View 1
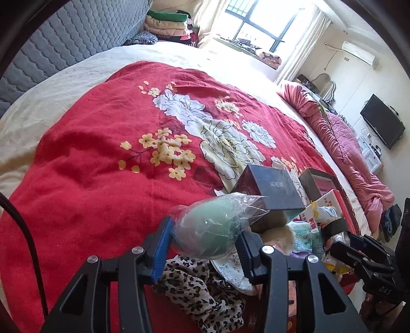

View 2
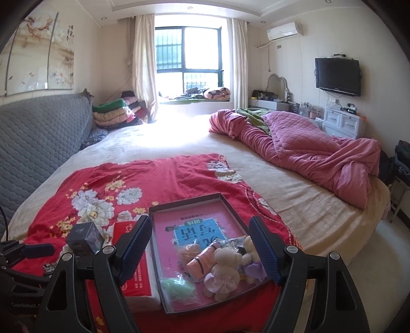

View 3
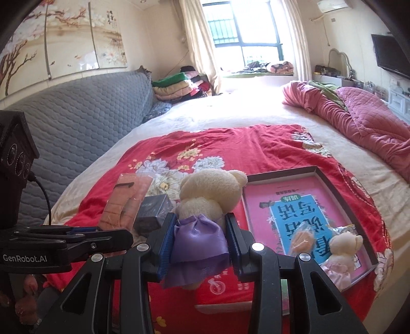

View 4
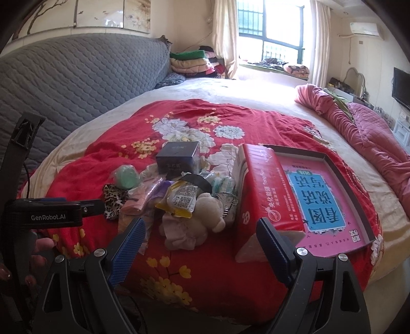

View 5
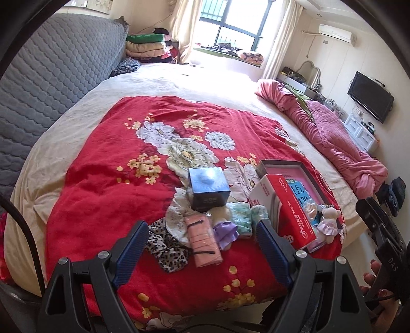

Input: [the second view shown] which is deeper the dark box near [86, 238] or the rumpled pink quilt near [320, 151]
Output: the rumpled pink quilt
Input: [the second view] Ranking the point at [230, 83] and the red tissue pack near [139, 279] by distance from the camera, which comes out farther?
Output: the point at [230, 83]
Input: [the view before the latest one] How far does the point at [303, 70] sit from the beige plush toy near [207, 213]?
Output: around 338.9 centimeters
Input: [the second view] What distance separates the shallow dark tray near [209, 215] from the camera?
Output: around 44.5 centimeters
